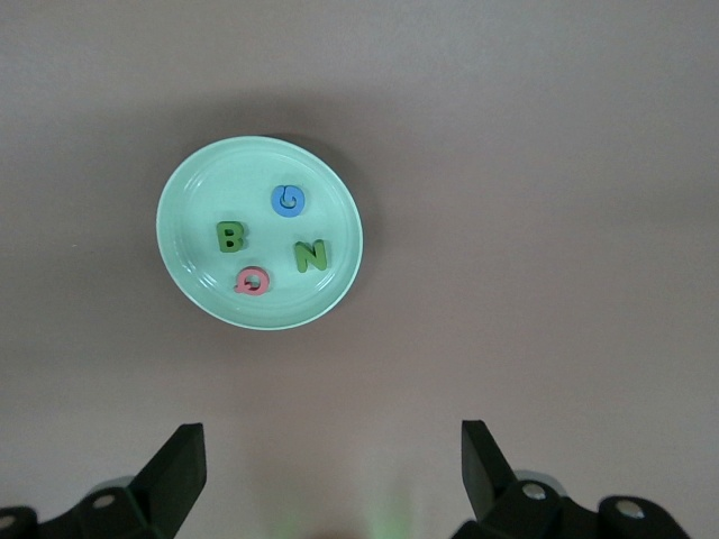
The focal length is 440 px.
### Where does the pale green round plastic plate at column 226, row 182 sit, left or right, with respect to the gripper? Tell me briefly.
Left, that's it.

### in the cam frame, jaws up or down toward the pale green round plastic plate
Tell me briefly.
Needs to go up.

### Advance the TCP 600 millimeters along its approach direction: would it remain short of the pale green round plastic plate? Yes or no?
no

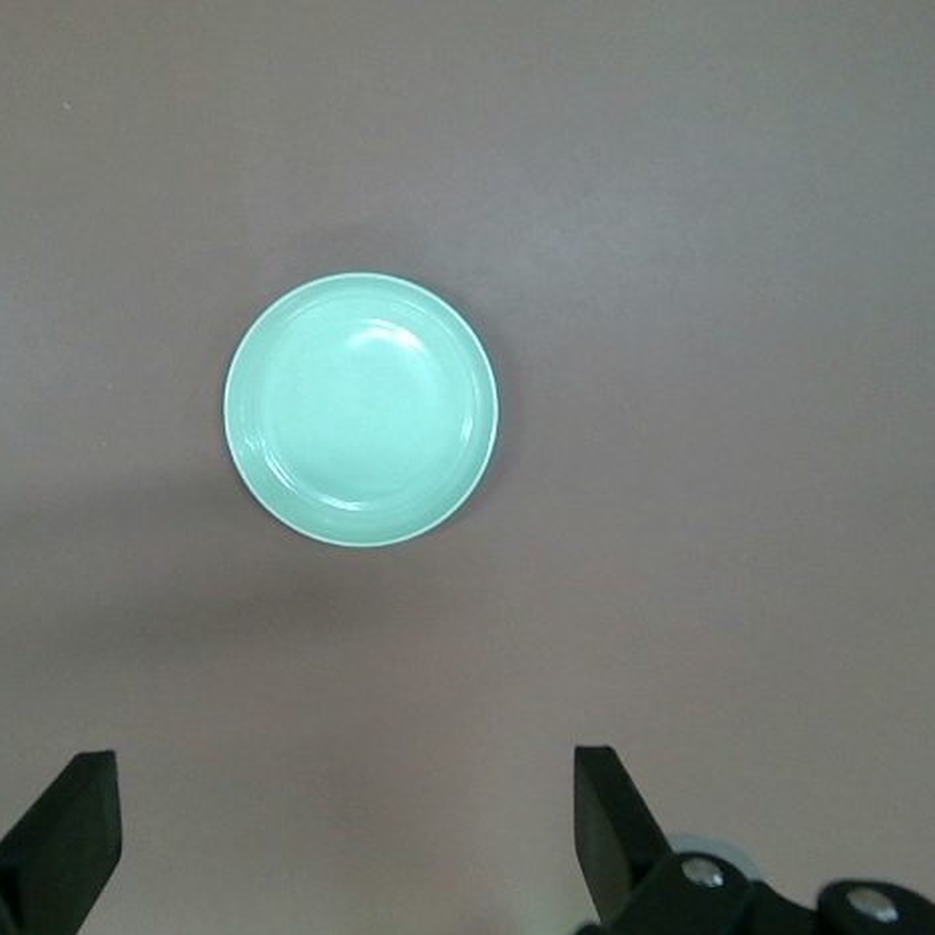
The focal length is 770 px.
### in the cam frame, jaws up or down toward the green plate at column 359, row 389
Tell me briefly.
Needs to go up.

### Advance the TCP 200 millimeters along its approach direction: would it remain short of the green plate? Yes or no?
yes

